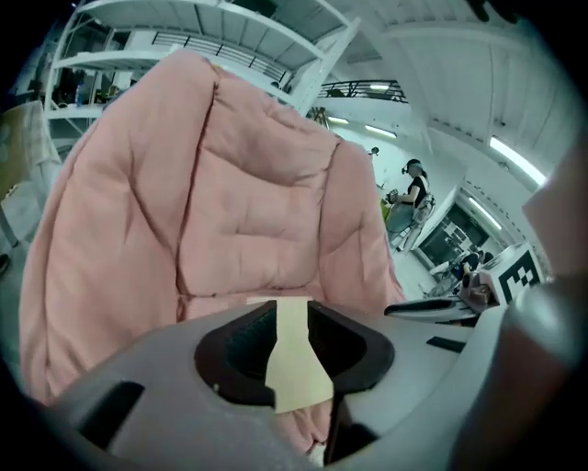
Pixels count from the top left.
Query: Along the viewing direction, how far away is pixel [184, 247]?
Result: 21.5 centimeters
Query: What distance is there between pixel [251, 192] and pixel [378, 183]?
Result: 431.3 centimeters
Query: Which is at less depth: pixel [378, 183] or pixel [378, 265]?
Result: pixel [378, 265]
